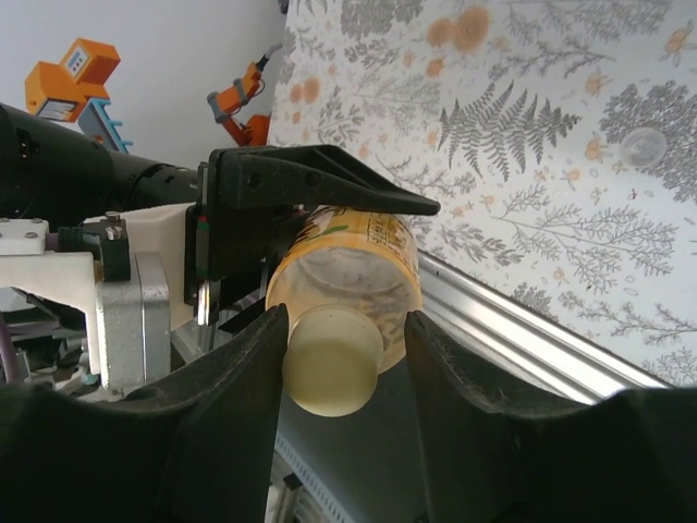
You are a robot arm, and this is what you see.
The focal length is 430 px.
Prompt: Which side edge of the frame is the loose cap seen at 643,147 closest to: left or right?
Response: Right.

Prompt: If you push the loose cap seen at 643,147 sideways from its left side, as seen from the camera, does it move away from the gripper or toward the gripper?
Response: Away from the gripper.

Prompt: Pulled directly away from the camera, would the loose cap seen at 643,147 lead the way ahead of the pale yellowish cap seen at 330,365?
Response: Yes.

